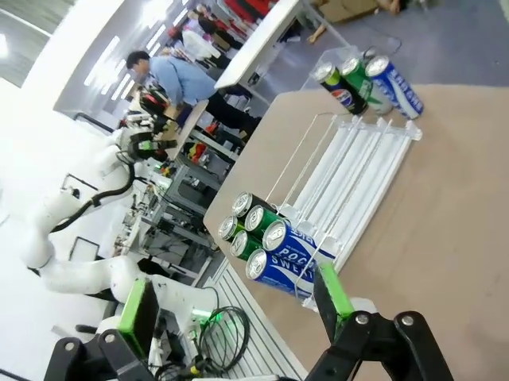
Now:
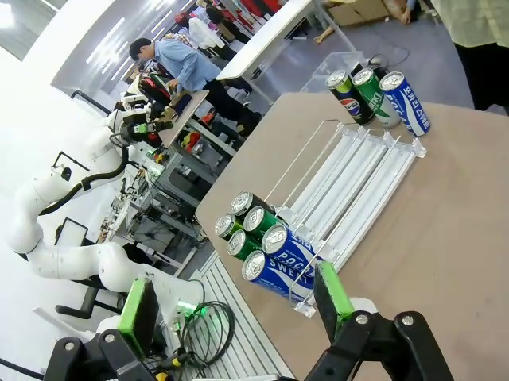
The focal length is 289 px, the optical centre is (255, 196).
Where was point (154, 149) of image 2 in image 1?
[161, 163]
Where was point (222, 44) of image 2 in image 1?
[218, 54]
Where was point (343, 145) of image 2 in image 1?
[340, 137]
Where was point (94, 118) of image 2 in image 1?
[99, 138]
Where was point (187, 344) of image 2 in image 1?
[204, 352]
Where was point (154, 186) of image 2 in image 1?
[164, 199]
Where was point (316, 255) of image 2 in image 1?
[318, 248]
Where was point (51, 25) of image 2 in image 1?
[45, 50]
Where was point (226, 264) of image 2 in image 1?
[236, 268]
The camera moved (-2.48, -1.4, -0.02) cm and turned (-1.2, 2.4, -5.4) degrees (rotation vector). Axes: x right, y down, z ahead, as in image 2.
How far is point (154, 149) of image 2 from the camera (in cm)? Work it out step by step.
Same point in image 1: (161, 163)
Lens distortion: small
With the camera's turn undone = (161, 163) rotated by (1.2, -2.4, 5.4) degrees = (151, 147)
Disparity in x = 151 - 154 = -3 px, too small to triangulate
Depth by eye ≈ 299.0 cm
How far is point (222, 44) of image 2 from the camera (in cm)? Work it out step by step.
Same point in image 1: (218, 54)
Lens distortion: too large to triangulate
Depth by eye ≈ 401.0 cm
